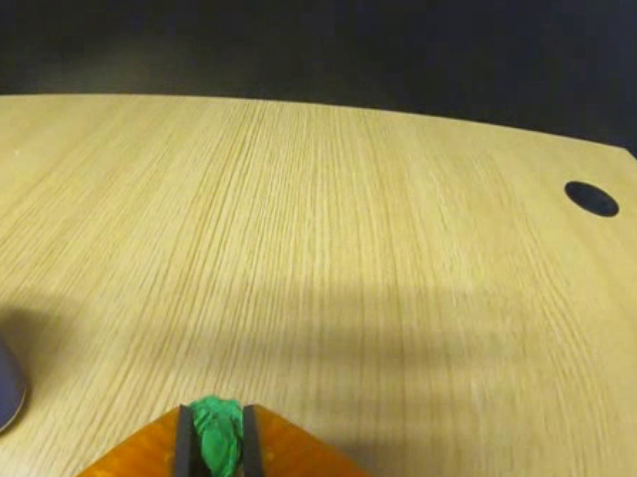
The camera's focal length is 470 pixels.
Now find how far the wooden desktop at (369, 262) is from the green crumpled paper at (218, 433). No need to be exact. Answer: ~14 cm
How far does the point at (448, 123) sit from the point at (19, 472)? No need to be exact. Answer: ~43 cm
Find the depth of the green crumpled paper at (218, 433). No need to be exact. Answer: ~13 cm
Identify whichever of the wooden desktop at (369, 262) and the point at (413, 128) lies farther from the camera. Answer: the point at (413, 128)
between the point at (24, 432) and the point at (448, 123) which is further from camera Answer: the point at (448, 123)
